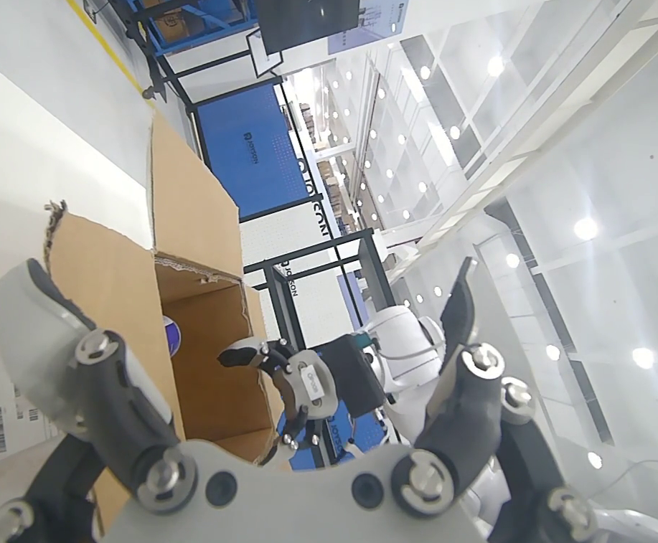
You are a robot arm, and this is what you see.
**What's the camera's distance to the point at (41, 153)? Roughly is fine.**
0.4 meters

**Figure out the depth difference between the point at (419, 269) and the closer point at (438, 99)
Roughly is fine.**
1.4 meters

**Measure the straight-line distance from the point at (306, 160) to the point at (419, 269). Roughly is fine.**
3.8 meters

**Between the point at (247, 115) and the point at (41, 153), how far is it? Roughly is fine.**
3.5 meters

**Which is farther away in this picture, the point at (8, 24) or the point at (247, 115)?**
the point at (247, 115)

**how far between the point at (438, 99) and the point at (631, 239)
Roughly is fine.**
3.1 meters

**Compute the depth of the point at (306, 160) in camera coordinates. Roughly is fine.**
3.3 meters

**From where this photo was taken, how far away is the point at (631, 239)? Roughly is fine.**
4.2 meters

